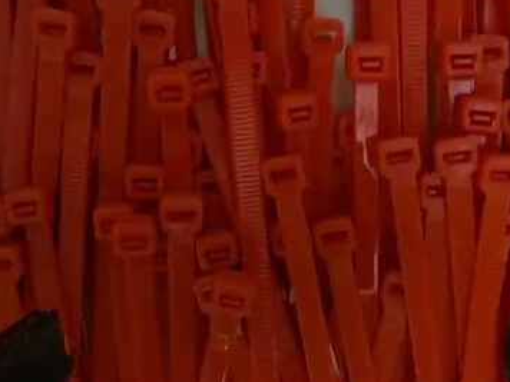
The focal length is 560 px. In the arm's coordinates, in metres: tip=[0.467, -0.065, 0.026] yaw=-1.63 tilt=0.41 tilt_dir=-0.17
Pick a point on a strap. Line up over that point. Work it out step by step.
Strap: pixel (400, 155)
Going straight down, the gripper lands at: (278, 273)
Gap right in the image ~ 0.027 m
Gap up in the image ~ 0.028 m
Image right, in the arm's axes = (cos(yaw), sin(yaw)) = (cos(-1.63), sin(-1.63)) = (-0.059, -0.998)
Image up, in the arm's axes = (-sin(yaw), cos(yaw)) = (0.998, -0.059)
Move = gap right * image right + gap up * image up = 0.027 * (-0.059, -0.998) + 0.028 * (0.998, -0.059) = (0.026, -0.029) m
New position = tip + move = (0.467, -0.065) + (0.026, -0.029) = (0.493, -0.094) m
Length of the move = sqrt(0.026**2 + (-0.029)**2) = 0.039 m
Lined up before the move (within 0.02 m)? 0.039 >= 0.02, so no
